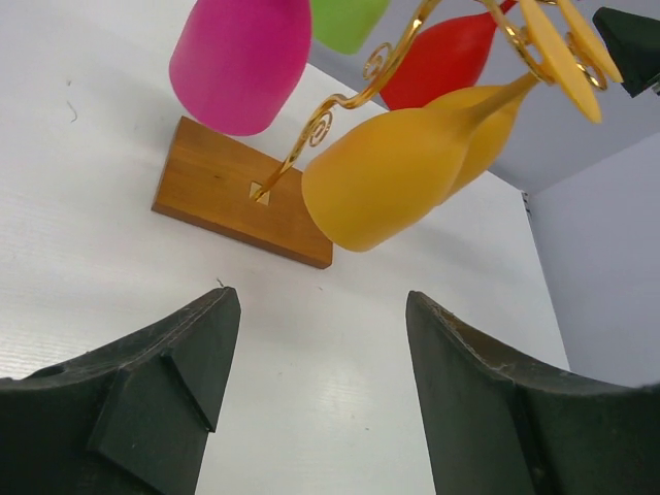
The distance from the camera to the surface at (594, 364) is 81.7 centimeters.
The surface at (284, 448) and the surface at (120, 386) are 36.7 centimeters apart.
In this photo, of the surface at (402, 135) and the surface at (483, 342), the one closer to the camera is the surface at (483, 342).
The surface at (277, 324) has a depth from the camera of 44.2 centimeters.
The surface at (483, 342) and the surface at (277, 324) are 36.6 centimeters apart.
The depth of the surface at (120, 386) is 6.9 centimeters.
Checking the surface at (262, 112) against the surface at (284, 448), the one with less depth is the surface at (262, 112).
